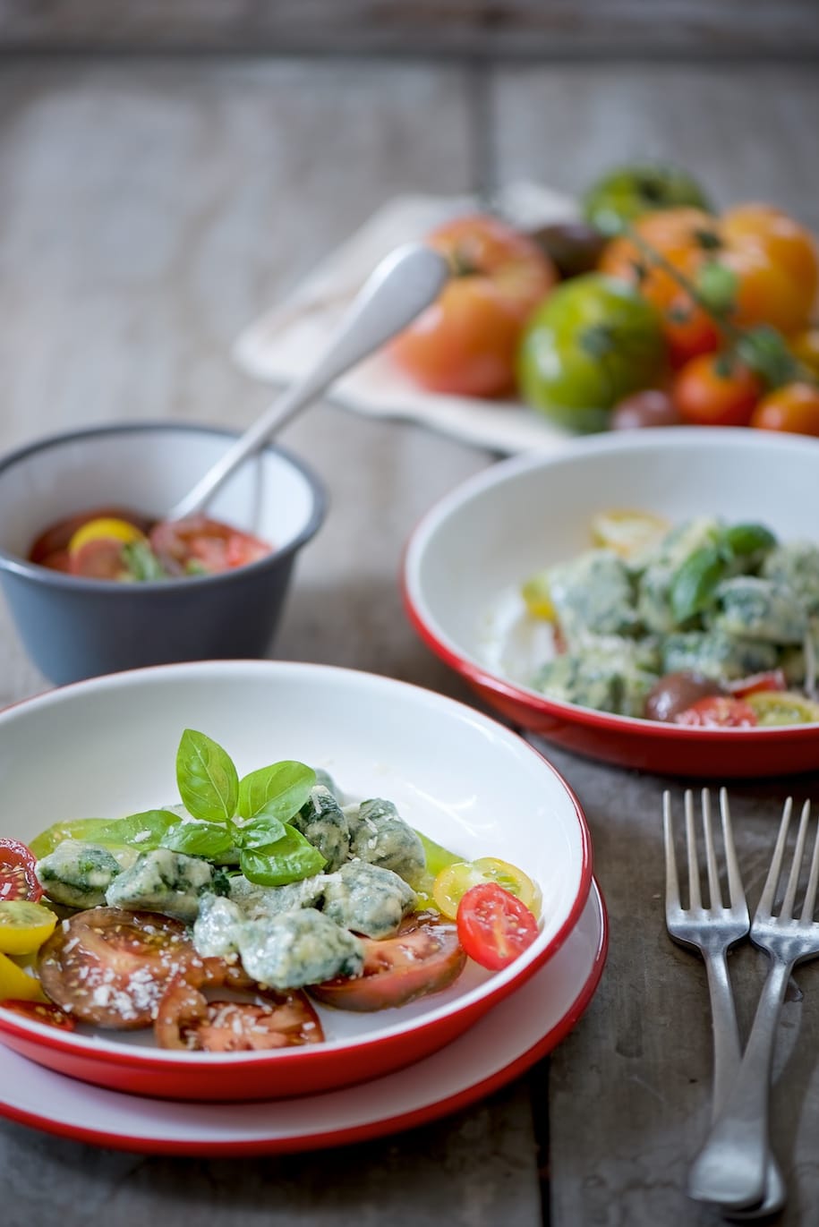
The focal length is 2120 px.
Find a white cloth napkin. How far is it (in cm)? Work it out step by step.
Pixel: (379, 374)
Edge pixels: (238, 337), (575, 215)
Apparent size = sqrt((575 - 238)^2 + (337 - 215)^2) = 358 px
True size ≈ 19.3 cm
Depth = focal length * true size / apparent size = 2120 * 19.3 / 358 = 114.3 cm
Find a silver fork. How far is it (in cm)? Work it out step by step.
Pixel: (715, 950)
Edge pixels: (689, 791), (759, 1214)
Apparent size = sqrt((759 - 689)^2 + (1214 - 791)^2) = 429 px
True size ≈ 14.8 cm
Depth = focal length * true size / apparent size = 2120 * 14.8 / 429 = 73.1 cm
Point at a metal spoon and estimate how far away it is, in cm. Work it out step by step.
Pixel: (340, 353)
Edge pixels: (175, 518), (439, 253)
Apparent size = sqrt((439 - 175)^2 + (518 - 253)^2) = 374 px
True size ≈ 16.1 cm
Depth = focal length * true size / apparent size = 2120 * 16.1 / 374 = 91.3 cm
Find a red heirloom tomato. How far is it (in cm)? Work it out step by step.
Pixel: (476, 310)
Edge pixels: (441, 390), (511, 228)
Apparent size = sqrt((511 - 441)^2 + (390 - 228)^2) = 176 px
True size ≈ 9.1 cm
Depth = focal length * true size / apparent size = 2120 * 9.1 / 176 = 109.6 cm
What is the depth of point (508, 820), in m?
0.747
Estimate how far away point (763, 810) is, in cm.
79.7
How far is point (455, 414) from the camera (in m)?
1.077
